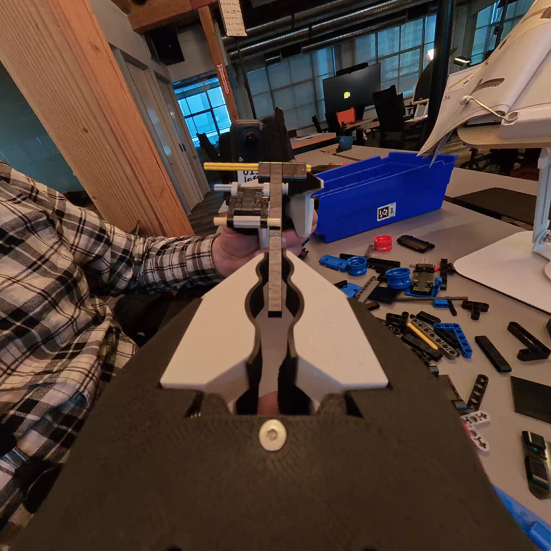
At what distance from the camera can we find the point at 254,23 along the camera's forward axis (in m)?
4.288

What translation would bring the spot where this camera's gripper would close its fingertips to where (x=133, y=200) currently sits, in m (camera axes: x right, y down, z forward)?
(-0.405, -0.199, 0.503)

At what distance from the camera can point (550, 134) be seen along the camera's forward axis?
0.705 ft

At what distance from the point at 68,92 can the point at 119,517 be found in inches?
31.76

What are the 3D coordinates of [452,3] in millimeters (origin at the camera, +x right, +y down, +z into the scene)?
(557, -855, 728)

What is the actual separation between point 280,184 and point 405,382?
0.410ft

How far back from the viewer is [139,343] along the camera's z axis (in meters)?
0.532

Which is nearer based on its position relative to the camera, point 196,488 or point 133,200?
point 196,488

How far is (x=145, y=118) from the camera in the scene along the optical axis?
12.207 ft

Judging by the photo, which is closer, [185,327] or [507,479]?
[185,327]

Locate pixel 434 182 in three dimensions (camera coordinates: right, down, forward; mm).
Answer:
(315, -184, 458)

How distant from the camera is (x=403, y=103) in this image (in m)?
2.153

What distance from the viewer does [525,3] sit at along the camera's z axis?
4232 mm

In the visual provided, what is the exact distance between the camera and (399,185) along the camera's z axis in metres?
0.446

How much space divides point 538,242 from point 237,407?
429 millimetres

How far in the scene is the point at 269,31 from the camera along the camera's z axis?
457.6 cm

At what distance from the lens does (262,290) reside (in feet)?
0.349

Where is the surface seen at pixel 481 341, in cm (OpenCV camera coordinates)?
(20.2, 6.4, 22.6)

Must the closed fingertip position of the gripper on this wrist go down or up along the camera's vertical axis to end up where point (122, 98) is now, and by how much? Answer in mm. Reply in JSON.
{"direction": "up", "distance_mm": 455}

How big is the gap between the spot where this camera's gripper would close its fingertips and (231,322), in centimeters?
7.9

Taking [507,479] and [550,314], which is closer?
[507,479]

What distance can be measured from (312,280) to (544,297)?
31.6cm

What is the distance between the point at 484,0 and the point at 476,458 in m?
8.563

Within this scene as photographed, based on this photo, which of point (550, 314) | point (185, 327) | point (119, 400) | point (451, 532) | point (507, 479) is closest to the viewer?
point (451, 532)

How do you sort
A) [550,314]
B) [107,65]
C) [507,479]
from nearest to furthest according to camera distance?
[507,479]
[550,314]
[107,65]

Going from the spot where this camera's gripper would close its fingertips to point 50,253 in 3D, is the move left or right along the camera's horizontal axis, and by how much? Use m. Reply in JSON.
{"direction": "left", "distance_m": 0.268}

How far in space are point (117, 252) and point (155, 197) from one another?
355 mm
